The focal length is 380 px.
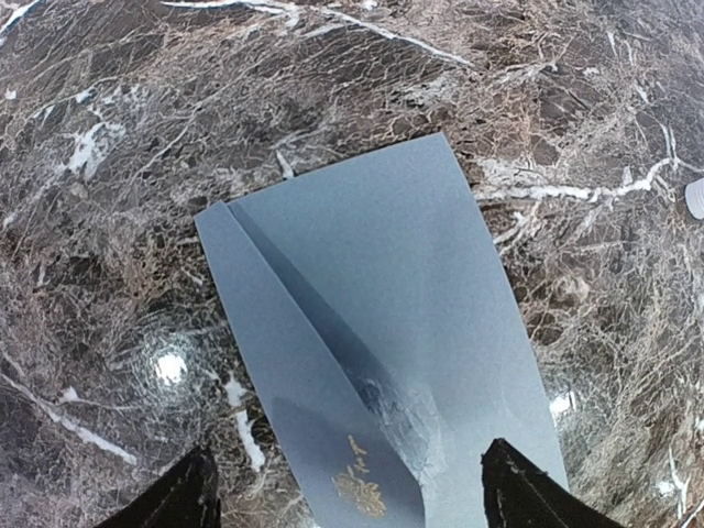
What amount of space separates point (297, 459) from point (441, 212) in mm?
115

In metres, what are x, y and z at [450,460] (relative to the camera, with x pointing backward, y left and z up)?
(-0.138, -0.045, -0.081)

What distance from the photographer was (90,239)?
0.459ft

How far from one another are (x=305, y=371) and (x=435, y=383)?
0.05m

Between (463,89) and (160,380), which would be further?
(463,89)

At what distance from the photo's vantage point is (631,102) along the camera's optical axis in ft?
0.56

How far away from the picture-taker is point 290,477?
133 millimetres

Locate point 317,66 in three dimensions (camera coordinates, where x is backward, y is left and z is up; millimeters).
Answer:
(-158, 12, 91)

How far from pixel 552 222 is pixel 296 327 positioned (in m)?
0.12

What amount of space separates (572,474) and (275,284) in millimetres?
166

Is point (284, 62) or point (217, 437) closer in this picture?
point (217, 437)

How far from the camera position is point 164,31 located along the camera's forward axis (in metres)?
0.16

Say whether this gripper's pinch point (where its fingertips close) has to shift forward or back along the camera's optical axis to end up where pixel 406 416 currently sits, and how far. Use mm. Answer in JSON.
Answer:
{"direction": "forward", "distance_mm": 46}

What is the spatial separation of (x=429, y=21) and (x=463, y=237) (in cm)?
11.7

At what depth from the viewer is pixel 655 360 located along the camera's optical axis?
151 millimetres

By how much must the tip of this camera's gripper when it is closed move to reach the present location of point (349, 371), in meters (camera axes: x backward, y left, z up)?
(-0.047, 0.000, 0.014)

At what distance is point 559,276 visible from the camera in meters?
0.15

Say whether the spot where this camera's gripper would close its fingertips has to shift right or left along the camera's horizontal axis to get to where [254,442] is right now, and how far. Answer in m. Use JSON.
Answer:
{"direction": "left", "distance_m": 0.037}

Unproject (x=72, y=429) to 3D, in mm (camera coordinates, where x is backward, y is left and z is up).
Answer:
(-128, 121, -73)

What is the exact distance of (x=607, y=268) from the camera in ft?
0.51

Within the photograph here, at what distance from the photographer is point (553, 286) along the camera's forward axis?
151 mm

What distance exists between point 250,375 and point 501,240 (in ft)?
0.38

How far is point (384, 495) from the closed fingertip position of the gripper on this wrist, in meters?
0.05

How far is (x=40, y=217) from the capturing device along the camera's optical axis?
139mm

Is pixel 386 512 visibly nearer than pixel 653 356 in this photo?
Yes
